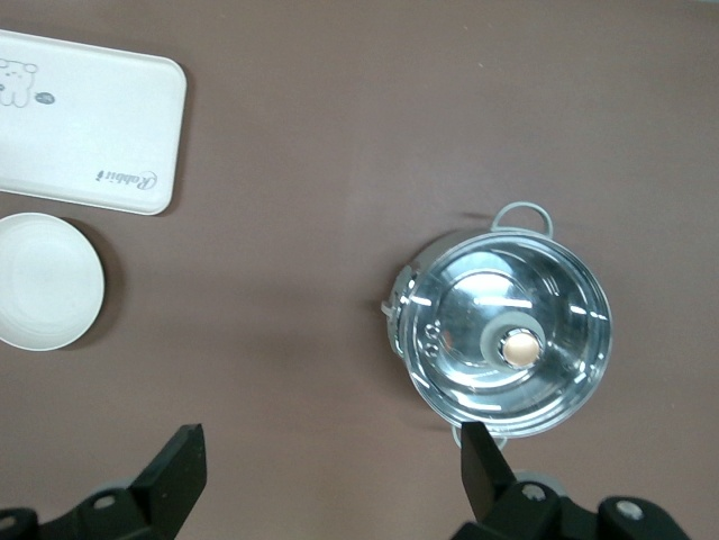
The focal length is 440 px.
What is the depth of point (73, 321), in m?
0.635
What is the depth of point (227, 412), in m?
0.653
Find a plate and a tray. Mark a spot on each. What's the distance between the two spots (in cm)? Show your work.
Plate: at (51, 269), depth ≈ 63.4 cm
Tray: at (91, 115), depth ≈ 61.7 cm
Offset in the image plane ≈ 23.1 cm
Depth offset = 63.4 - 61.7 = 1.7 cm
Distance = √(offset in the image plane² + depth offset²) = √(23.1² + 1.7²) = 23.2 cm
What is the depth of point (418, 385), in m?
0.502
